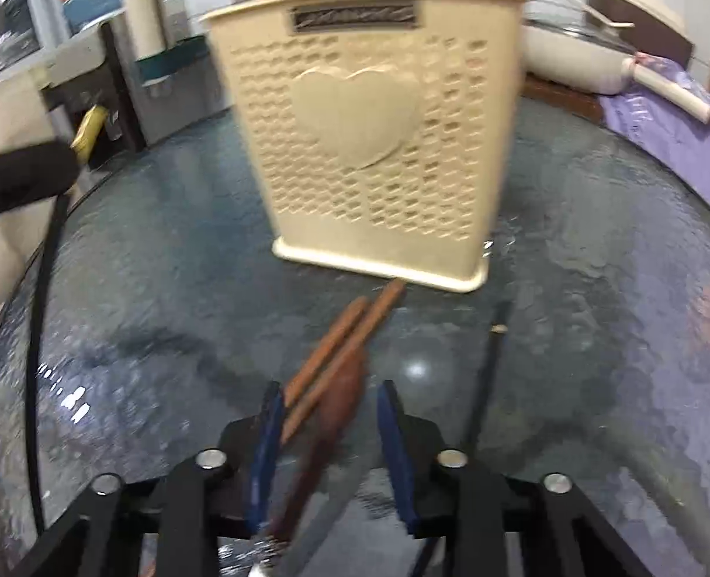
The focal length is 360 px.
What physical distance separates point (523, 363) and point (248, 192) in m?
0.252

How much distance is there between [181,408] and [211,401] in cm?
1.8

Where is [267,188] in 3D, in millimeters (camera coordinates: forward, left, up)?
(195, 49, 57)

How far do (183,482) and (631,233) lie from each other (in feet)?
1.075

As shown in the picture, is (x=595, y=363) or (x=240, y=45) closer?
(x=240, y=45)

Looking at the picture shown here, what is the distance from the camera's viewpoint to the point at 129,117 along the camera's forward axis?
0.647 metres

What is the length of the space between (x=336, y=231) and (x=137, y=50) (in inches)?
29.90

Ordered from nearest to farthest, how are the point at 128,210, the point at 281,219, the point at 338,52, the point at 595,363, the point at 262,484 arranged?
the point at 262,484 → the point at 338,52 → the point at 595,363 → the point at 281,219 → the point at 128,210

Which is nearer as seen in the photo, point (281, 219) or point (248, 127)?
point (248, 127)

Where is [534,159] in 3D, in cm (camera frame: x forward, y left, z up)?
(31.4, -18.3, 13.0)

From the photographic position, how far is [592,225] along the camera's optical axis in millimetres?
238

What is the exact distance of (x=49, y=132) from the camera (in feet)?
2.200

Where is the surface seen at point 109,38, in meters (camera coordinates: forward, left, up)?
(0.494, 0.512, 0.549)

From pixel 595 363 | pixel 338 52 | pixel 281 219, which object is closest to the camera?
pixel 338 52

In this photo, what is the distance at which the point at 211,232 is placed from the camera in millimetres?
261

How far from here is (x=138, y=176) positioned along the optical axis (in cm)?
36.4

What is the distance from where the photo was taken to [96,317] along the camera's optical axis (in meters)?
0.209

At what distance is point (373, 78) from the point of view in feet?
0.415

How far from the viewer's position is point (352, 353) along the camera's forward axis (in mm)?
169

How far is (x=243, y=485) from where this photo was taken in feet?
0.231

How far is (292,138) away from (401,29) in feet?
0.252

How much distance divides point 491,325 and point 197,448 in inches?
6.35

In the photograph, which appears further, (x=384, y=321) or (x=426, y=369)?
(x=384, y=321)
